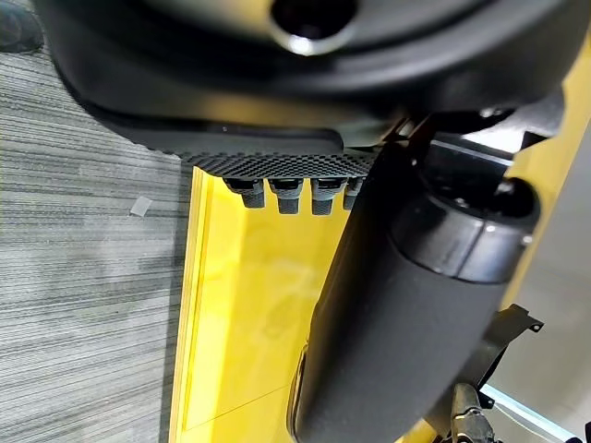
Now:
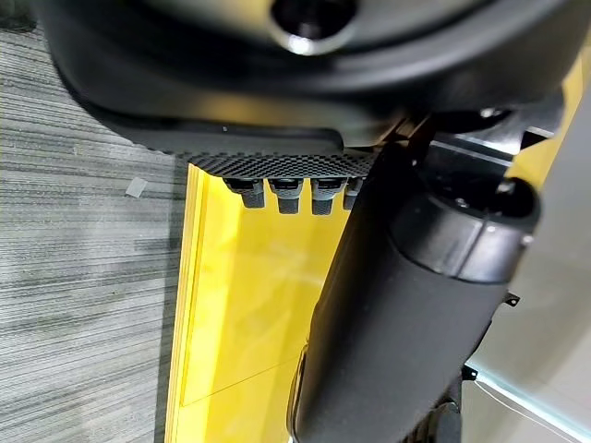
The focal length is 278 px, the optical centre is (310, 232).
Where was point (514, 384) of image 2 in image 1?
[535, 407]
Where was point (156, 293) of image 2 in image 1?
[160, 312]
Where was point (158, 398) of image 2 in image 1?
[161, 420]
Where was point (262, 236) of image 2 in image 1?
[266, 254]
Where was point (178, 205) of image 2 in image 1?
[183, 223]
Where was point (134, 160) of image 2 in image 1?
[139, 179]
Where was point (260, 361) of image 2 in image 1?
[266, 382]
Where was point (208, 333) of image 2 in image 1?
[211, 354]
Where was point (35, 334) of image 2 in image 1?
[37, 355]
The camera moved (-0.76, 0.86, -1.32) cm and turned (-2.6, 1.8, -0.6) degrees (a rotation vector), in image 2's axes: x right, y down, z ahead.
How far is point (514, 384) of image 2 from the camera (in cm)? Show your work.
Match in image 1: (535, 407)
Lens distortion: small
Without the rotation = (535, 407) rotated by (2.6, -1.8, 0.6) degrees = (514, 388)
Disparity in y = 388 - 384 = 4 px, too small to triangulate
Estimated depth ≈ 90.5 cm
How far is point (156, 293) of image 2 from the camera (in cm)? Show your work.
Match in image 1: (160, 312)
Lens distortion: small
Without the rotation = (160, 312) rotated by (2.6, -1.8, 0.6) degrees = (150, 298)
Disparity in x = 150 - 156 = -6 px, too small to triangulate
Estimated depth ≈ 66.3 cm
